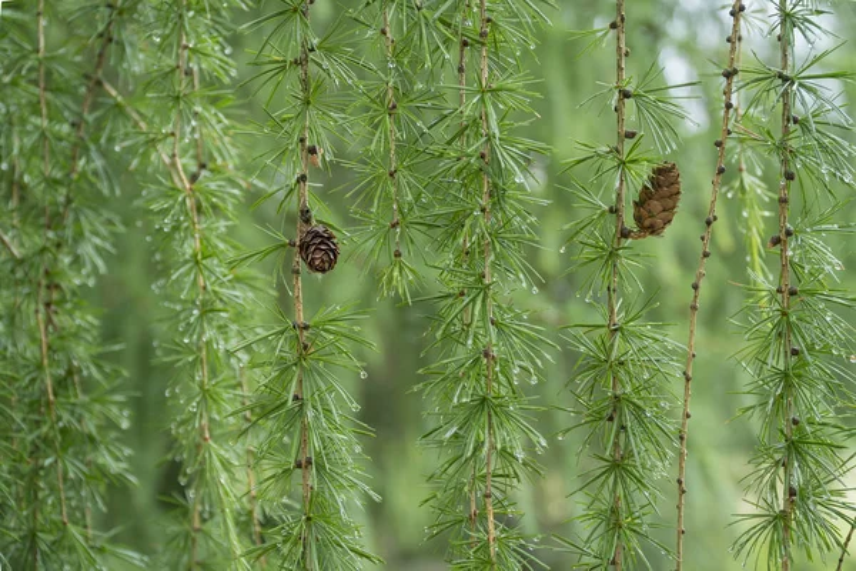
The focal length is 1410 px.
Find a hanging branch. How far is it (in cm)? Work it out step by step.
Position in the image: (199, 261)
Edge pixels: (181, 0), (194, 566)
Span in pixels = √((194 − 181)² + (566 − 0)²) = 566 px
True span ≈ 27.6 cm
Depth = focal length × true span / span in pixels = 1410 × 27.6 / 566 = 68.8 cm
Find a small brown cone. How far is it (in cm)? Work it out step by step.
Position in the image: (656, 201)
Edge pixels: (639, 239), (674, 163)
Span in pixels = √((674 − 639)² + (239 − 163)²) = 84 px
True span ≈ 3.4 cm
Depth = focal length × true span / span in pixels = 1410 × 3.4 / 84 = 57.1 cm
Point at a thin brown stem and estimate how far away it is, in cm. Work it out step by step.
Position in the image: (250, 470)
Edge pixels: (241, 367), (261, 567)
Span in pixels = √((261 − 241)² + (567 − 367)²) = 201 px
True span ≈ 10.2 cm
Depth = focal length × true span / span in pixels = 1410 × 10.2 / 201 = 71.6 cm
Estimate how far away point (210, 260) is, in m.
0.717
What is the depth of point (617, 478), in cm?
57.2
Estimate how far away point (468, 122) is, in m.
0.570
